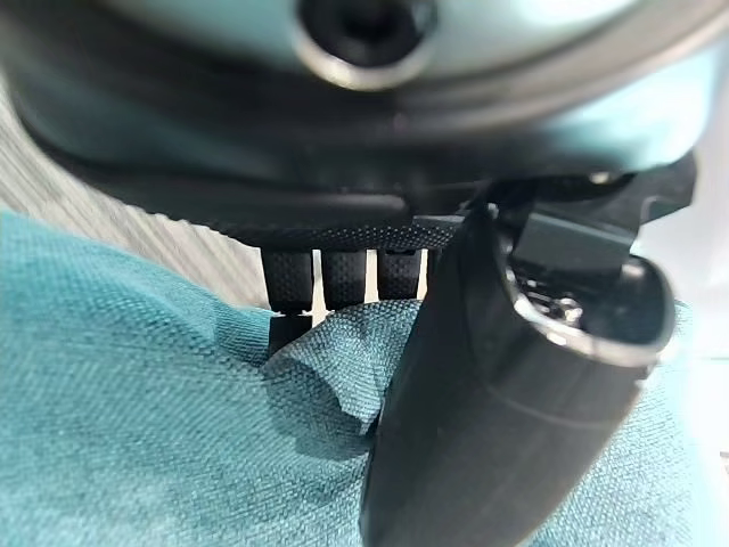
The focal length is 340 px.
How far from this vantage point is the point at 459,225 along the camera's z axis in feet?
0.256

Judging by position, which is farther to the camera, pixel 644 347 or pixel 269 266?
pixel 269 266

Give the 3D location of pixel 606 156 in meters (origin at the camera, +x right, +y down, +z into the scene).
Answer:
(0.036, -0.021, 0.056)

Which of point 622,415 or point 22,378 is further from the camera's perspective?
point 22,378

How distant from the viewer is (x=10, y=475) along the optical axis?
0.088 metres

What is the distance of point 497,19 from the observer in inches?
1.77

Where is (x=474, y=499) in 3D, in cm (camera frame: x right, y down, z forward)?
(2.1, 4.8, 7.7)

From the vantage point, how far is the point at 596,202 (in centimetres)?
6.1

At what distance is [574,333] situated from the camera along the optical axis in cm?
5.5

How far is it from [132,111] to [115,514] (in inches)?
4.39

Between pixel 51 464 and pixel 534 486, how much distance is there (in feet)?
0.417

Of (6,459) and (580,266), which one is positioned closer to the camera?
(580,266)

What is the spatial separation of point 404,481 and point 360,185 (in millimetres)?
72

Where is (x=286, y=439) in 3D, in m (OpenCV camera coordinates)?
(-0.025, 0.040, 0.091)

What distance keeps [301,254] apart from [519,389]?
83 mm

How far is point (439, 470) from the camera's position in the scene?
0.253ft

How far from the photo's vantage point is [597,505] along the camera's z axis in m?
0.107

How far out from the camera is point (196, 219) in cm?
7.7

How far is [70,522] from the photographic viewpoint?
0.309 ft

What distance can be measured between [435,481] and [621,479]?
0.070m

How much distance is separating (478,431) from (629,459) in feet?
0.254
